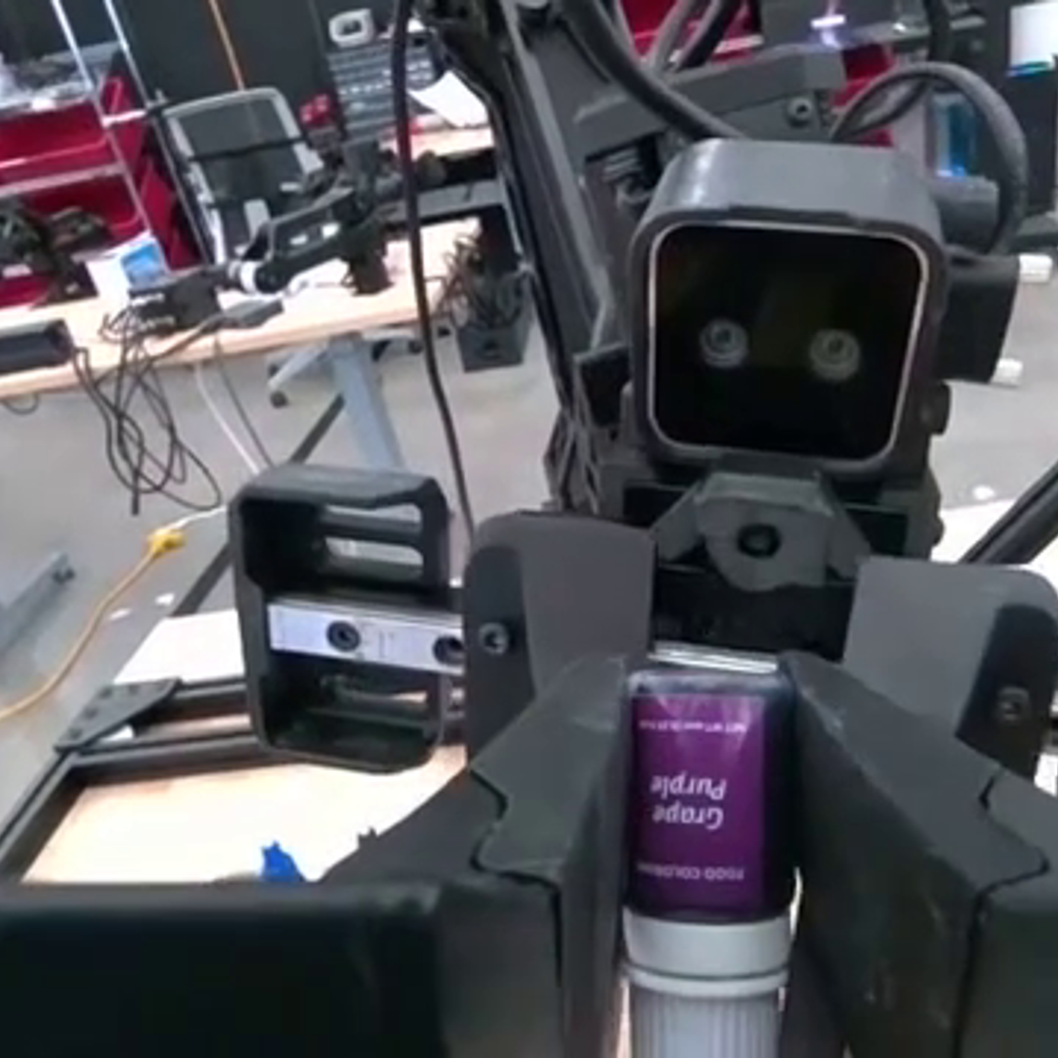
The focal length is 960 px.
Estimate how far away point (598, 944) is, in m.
0.082
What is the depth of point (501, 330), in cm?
203.5
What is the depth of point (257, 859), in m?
0.509
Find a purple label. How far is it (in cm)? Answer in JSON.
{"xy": [700, 733], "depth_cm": 9.1}
